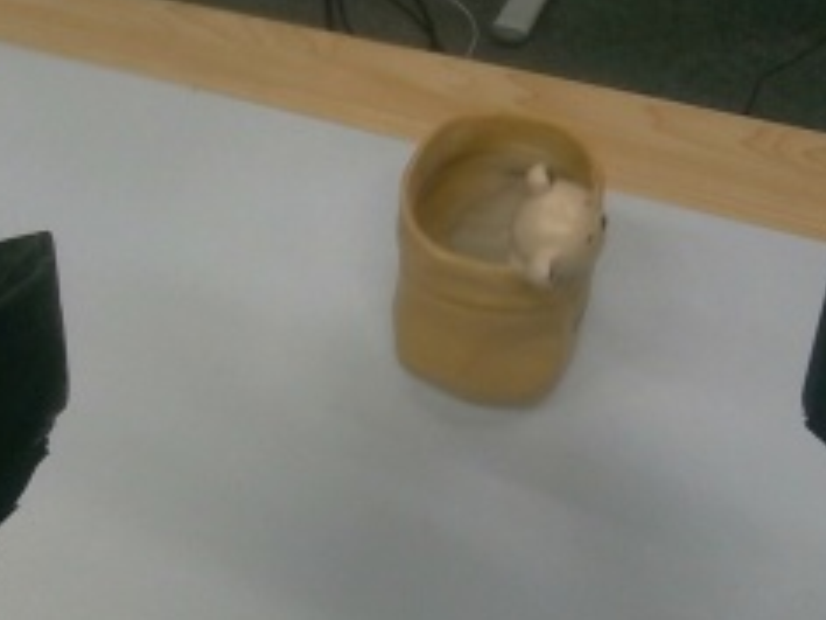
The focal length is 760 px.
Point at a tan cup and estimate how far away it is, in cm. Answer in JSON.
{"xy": [484, 327], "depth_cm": 25.4}
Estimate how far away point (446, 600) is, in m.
0.246
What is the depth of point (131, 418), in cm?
29.5
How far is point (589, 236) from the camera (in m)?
0.223
